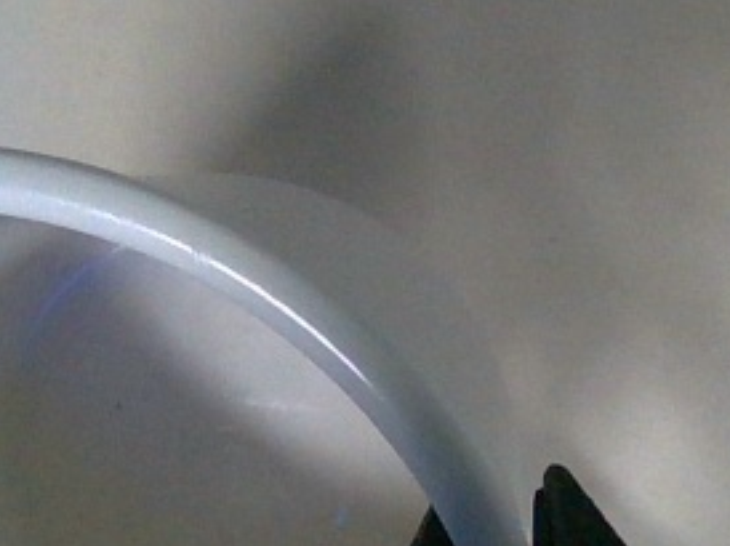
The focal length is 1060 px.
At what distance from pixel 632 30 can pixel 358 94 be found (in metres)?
0.051

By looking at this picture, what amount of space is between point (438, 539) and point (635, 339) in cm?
11.1

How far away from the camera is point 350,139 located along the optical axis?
0.196m

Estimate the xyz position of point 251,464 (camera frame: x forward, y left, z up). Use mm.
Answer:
(175, 18, -31)

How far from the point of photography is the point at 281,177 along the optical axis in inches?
7.78

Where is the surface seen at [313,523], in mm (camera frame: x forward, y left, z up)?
(174, 8, -41)

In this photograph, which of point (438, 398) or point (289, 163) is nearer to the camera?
point (438, 398)

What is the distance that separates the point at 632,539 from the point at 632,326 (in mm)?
38

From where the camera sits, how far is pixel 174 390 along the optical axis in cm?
17.5

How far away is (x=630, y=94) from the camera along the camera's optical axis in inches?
7.42

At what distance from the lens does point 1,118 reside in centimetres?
20.8

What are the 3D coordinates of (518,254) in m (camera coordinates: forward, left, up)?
(0.190, -0.028, 0.003)

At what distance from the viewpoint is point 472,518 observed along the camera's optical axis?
2.92 inches

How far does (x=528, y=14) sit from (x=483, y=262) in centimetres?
4.6

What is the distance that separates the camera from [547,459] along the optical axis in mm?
188

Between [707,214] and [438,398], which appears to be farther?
[707,214]

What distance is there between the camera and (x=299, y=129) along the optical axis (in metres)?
0.198

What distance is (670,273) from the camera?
186 millimetres

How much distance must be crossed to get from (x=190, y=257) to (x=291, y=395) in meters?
0.104

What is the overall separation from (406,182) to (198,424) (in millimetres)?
57

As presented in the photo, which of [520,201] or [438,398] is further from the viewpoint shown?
[520,201]
